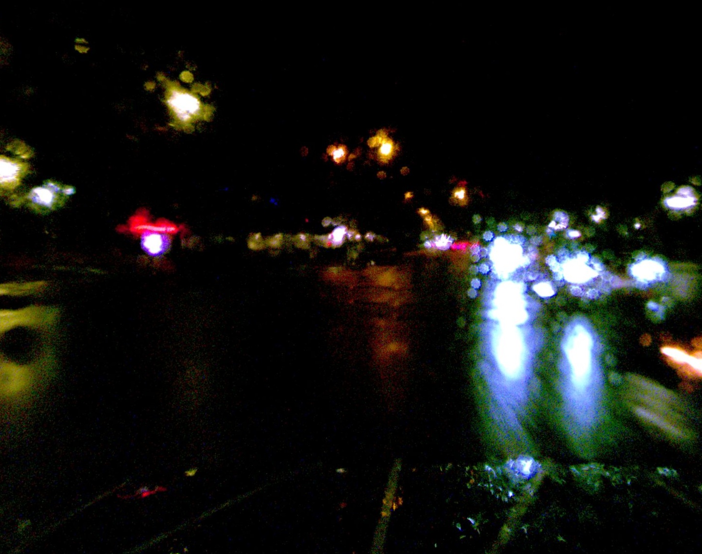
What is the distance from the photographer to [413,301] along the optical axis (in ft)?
36.1

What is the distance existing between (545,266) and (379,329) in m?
4.78

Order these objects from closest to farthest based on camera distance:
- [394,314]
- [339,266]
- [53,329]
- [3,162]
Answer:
[394,314], [53,329], [339,266], [3,162]

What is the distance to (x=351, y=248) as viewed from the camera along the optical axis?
98.8ft

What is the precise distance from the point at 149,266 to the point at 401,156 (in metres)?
53.2

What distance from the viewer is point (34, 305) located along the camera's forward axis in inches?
490

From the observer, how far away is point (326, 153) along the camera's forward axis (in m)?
51.0

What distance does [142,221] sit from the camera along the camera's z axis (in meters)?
55.1

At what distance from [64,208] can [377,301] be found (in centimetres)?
6494

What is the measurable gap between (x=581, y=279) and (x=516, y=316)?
1862 mm

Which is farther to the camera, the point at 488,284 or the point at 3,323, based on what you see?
the point at 488,284

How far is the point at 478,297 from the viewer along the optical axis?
10.9 meters

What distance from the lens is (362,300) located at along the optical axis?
36.7 ft

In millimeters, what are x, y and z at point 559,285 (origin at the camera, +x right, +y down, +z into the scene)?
(4787, 212, 9492)

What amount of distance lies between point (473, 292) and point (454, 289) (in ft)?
2.58

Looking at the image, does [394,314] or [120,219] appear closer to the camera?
[394,314]

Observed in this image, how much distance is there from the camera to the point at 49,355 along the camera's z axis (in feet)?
24.6

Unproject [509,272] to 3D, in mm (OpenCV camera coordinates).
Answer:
(5962, -144, 15695)

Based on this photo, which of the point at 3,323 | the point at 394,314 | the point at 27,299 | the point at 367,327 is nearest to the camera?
the point at 367,327

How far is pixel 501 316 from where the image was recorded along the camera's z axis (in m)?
8.10

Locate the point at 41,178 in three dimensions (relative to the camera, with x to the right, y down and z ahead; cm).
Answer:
(-3646, -1216, 5795)

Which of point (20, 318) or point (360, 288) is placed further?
point (360, 288)

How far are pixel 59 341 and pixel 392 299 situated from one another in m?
6.40
